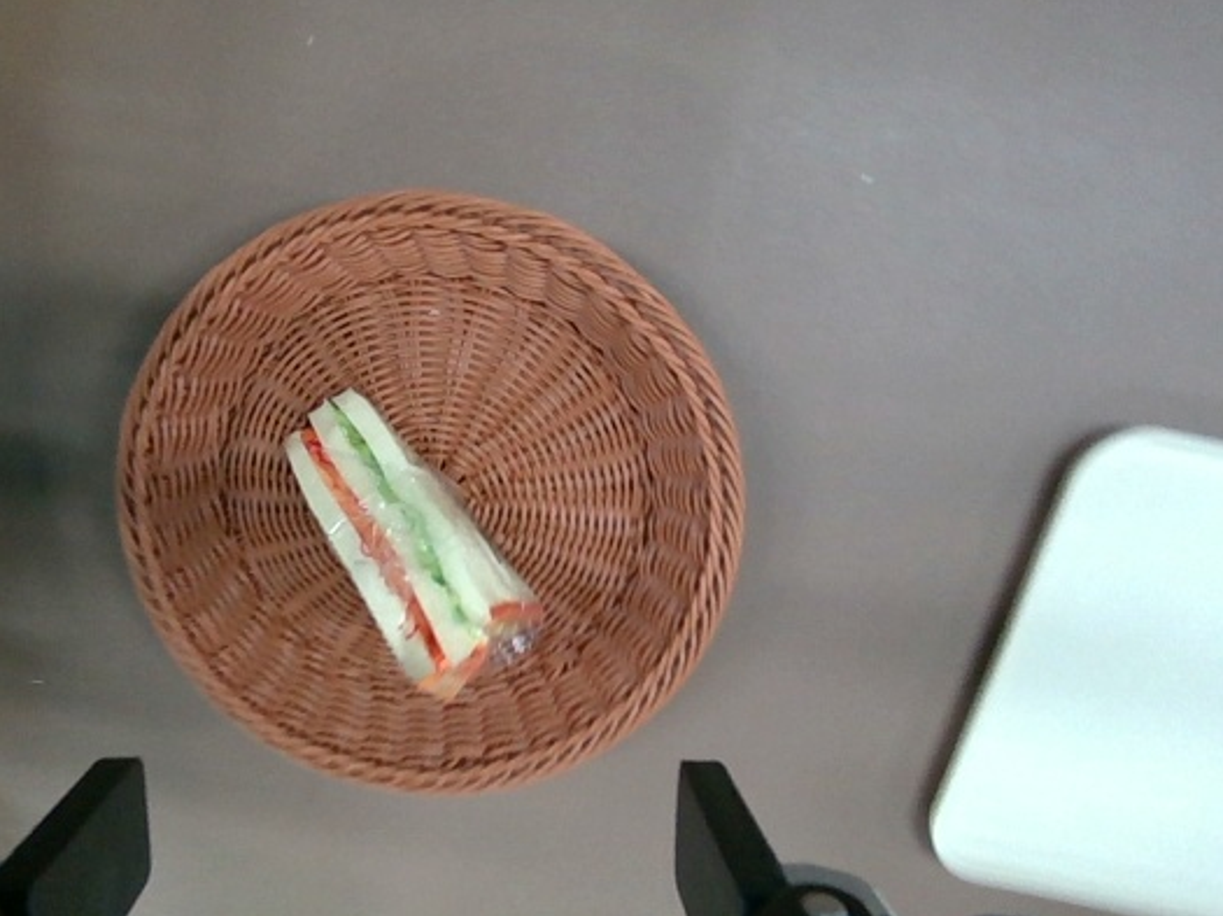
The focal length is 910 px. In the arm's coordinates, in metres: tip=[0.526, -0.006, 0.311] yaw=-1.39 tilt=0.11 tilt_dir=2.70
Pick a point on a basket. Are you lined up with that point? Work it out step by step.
Basket: at (509, 343)
Going straight down, the gripper lands at: (494, 441)
Error right in the picture: about 0.007 m
Error up in the picture: about 0.048 m
Picture right, in the arm's axes = (cos(yaw), sin(yaw)) = (cos(-1.39), sin(-1.39)) = (0.180, -0.984)
Picture up, in the arm's axes = (-sin(yaw), cos(yaw)) = (0.984, 0.180)
Move = error right * picture right + error up * picture up = 0.007 * (0.180, -0.984) + 0.048 * (0.984, 0.180) = (0.048, 0.002) m
Goal = tip + move = (0.526, -0.006) + (0.048, 0.002) = (0.574, -0.004) m
Distance to move = sqrt(0.048^2 + 0.002^2) = 0.048 m
Lined up (within 0.02 m)? 0.048 >= 0.02, so no
